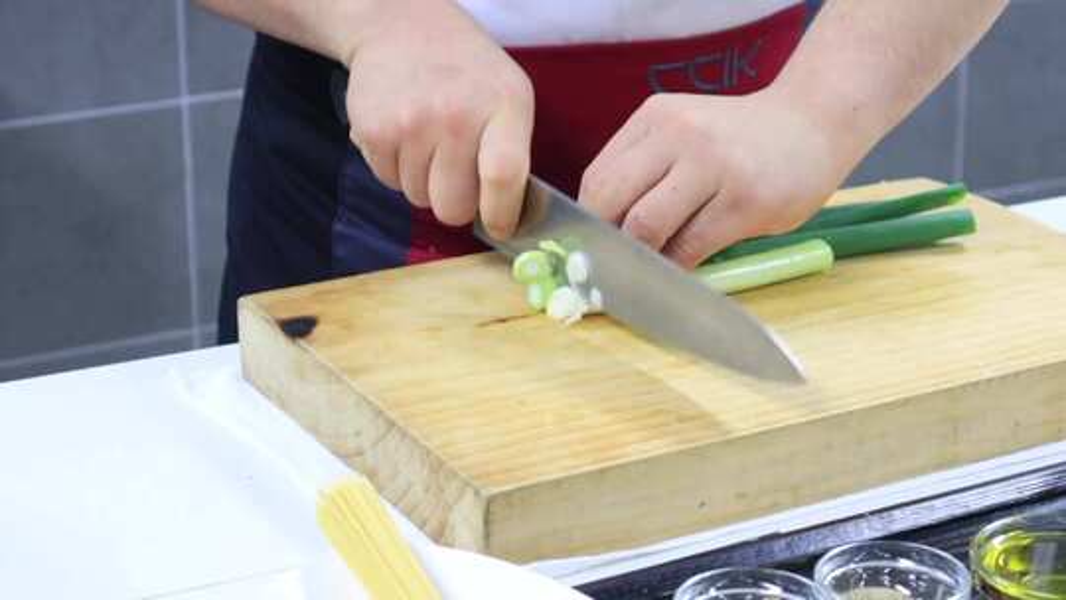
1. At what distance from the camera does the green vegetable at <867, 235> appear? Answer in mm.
roughly 1976 mm
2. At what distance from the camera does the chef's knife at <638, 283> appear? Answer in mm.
roughly 1821 mm
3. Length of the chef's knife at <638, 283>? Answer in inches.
roughly 12.0 in
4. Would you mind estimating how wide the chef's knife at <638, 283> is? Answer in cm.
roughly 4.1 cm
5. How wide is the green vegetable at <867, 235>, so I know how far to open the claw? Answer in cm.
roughly 1.8 cm
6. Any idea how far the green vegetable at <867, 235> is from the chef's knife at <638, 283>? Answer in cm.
roughly 21.3 cm
